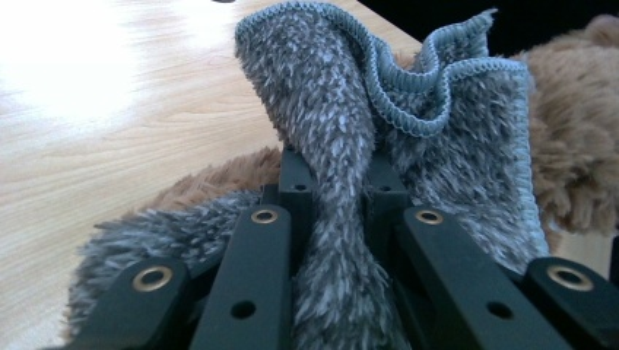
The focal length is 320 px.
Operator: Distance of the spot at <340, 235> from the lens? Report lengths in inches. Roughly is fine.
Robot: 3 inches.
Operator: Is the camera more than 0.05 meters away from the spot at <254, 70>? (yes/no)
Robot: yes
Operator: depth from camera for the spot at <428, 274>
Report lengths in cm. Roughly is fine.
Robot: Looks like 6 centimeters.
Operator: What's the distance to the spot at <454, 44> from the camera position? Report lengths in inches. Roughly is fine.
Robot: I'd estimate 5 inches.
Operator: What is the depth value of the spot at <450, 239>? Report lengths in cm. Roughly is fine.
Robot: Depth: 7 centimeters.
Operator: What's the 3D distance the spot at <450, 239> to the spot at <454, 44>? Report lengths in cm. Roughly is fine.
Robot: My estimate is 9 centimeters.
